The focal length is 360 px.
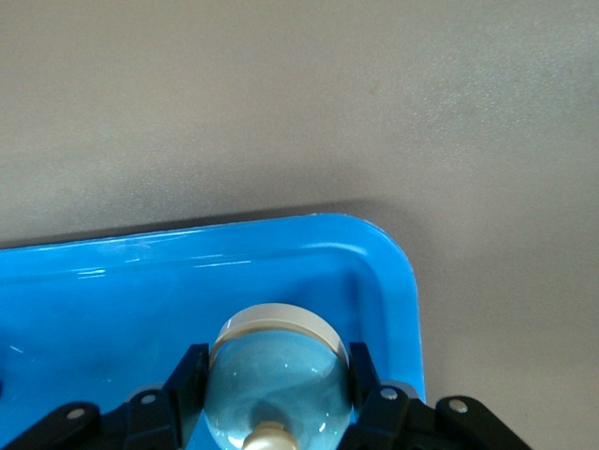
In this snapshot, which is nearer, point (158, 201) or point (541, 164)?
point (541, 164)

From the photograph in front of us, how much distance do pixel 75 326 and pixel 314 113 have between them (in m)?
0.179

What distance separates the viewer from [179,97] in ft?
0.586

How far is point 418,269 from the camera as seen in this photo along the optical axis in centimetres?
18.2

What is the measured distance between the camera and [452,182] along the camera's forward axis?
172mm

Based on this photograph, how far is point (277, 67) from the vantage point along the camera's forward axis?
17.1cm

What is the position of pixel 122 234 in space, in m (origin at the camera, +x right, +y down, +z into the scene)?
(-0.098, 0.005, 0.197)

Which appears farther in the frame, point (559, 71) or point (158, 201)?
point (158, 201)

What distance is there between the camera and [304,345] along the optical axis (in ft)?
0.442

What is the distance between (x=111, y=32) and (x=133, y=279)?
12.6 centimetres

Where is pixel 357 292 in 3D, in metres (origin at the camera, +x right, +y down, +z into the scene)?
(0.028, 0.033, 0.181)

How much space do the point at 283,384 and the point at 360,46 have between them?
0.479 feet

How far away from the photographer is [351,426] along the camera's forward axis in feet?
0.300

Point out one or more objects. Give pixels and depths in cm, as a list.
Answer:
- bell (271, 389): 12.3 cm

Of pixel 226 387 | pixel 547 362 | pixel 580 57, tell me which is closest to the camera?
pixel 226 387

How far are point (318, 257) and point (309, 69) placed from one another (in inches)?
3.52

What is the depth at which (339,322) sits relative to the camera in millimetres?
186

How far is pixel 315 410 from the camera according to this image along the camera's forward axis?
126 millimetres
